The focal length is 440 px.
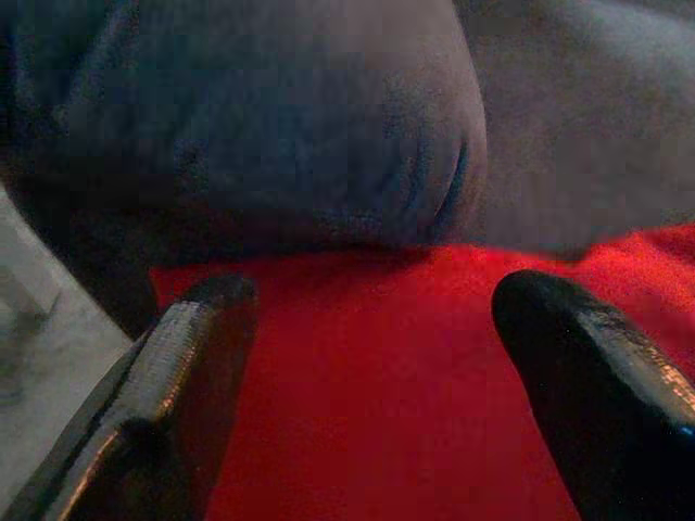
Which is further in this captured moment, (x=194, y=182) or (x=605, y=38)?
(x=605, y=38)

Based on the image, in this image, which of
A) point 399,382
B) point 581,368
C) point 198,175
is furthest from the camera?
point 399,382

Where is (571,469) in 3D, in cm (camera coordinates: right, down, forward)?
(3.8, 3.7, 7.6)

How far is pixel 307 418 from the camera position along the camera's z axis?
21.8 cm

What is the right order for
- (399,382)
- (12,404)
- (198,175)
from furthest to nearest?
(12,404) → (399,382) → (198,175)

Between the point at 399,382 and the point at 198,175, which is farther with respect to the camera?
the point at 399,382

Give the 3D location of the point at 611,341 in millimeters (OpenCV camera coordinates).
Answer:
(40, 13, 66)

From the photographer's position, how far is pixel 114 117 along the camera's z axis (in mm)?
154

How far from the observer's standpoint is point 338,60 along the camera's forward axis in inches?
6.23

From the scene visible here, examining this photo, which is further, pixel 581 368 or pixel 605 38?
pixel 605 38

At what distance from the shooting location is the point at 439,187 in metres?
0.197

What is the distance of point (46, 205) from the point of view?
0.707 ft

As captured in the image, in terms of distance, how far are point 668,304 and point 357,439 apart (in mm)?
168

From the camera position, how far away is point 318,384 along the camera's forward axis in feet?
0.709

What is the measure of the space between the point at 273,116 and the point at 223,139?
0.020 metres

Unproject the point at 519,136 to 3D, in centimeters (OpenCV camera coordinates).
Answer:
(12.2, -8.6, 31.8)

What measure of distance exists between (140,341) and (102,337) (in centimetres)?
64.9

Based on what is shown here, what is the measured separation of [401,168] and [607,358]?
130 millimetres

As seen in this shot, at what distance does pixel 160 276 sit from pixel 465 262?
0.559 ft

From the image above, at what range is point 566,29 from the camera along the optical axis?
405 millimetres

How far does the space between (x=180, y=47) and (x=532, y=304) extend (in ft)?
0.440

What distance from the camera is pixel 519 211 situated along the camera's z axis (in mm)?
287

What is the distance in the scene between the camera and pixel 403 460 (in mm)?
213
